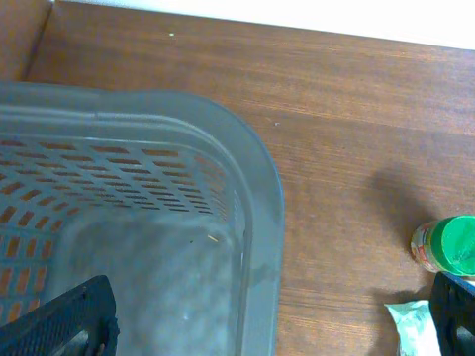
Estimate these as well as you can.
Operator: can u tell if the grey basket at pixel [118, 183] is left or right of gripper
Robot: left
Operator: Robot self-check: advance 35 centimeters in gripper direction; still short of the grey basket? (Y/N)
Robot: N
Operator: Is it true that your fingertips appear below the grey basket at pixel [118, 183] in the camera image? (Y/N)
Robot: Y
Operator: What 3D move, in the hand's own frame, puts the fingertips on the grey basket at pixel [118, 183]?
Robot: left 14.8 centimeters, then down 6.6 centimeters, then forward 20.0 centimeters
